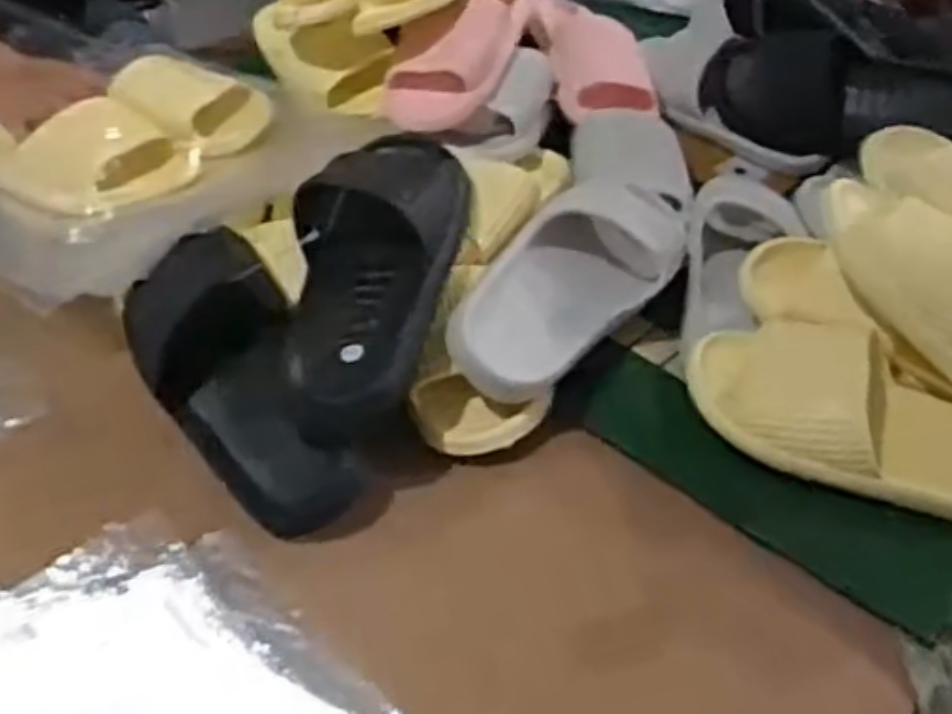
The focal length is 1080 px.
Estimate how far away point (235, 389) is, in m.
0.701
